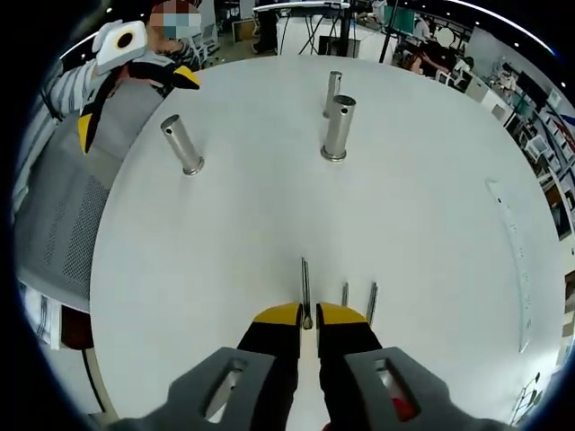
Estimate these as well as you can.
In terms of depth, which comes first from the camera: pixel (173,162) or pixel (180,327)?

pixel (180,327)

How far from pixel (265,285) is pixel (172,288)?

81 mm

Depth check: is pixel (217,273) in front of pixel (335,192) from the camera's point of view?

yes

